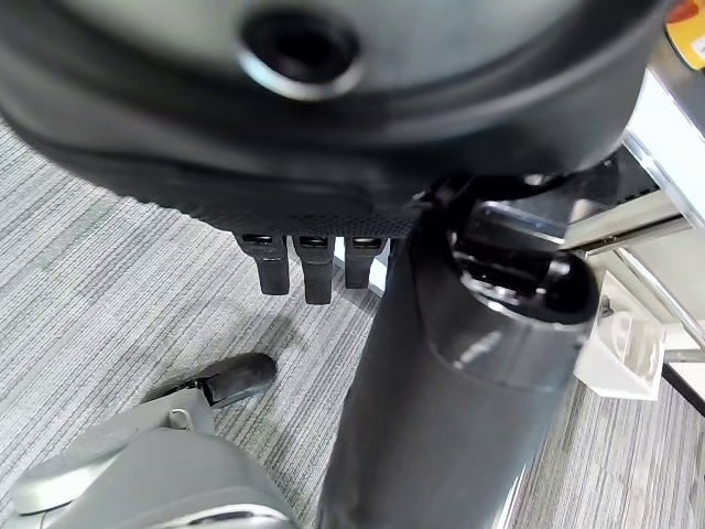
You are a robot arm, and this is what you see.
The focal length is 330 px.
measured depth of the point at (548,229): 6.6 cm
the point at (150,337) range from camera: 56.6 cm
estimated depth of the point at (498,466): 6.9 cm
